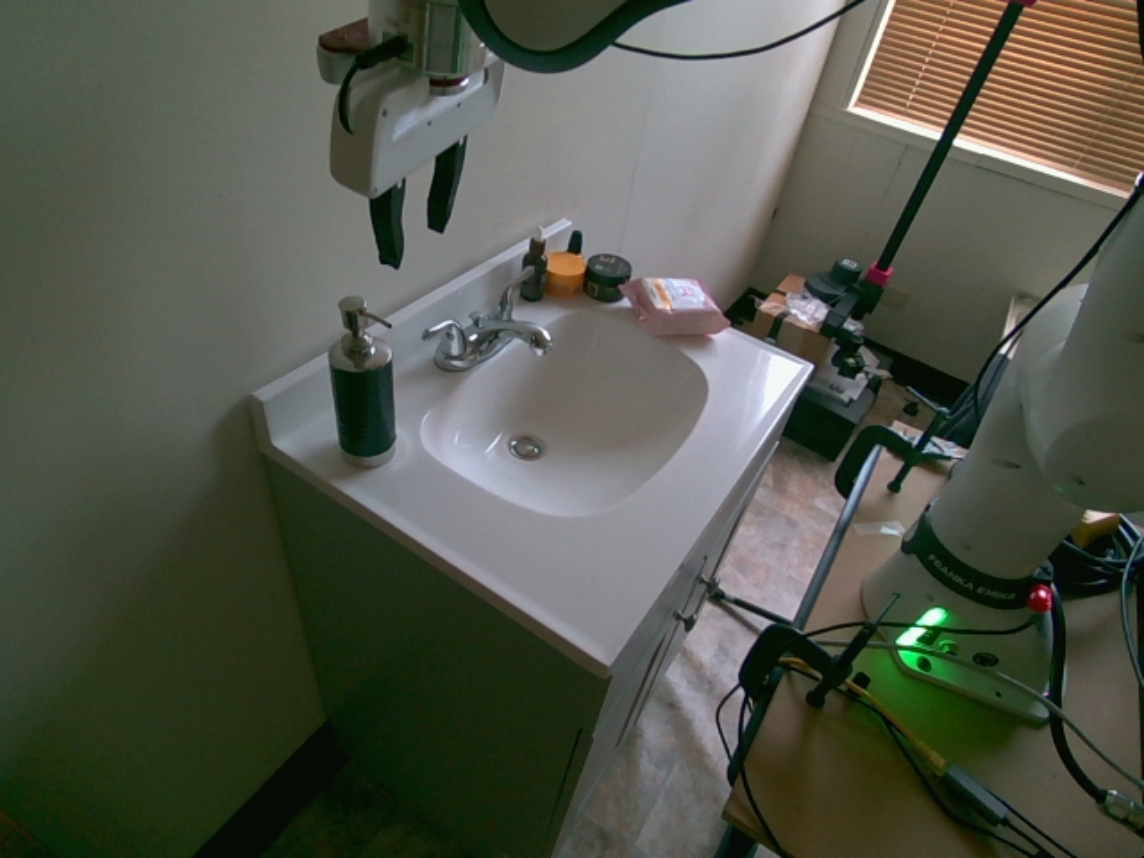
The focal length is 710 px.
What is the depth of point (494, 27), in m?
0.402
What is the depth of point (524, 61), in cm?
42.1
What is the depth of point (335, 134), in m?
0.500
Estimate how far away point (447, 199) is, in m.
0.664
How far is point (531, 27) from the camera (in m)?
0.395
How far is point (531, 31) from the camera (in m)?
0.397
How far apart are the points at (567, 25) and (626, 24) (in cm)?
3.5
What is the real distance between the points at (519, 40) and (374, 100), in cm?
12.9
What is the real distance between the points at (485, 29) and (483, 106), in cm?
21.7
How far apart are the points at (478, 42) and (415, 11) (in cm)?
4.9
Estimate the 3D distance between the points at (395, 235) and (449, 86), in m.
0.129
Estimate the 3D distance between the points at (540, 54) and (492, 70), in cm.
21.9
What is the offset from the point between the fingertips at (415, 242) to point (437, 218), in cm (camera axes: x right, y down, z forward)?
1.6, -2.8, 2.3
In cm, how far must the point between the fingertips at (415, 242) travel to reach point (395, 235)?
6.3
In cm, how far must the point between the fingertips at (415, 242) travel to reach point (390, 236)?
6.3
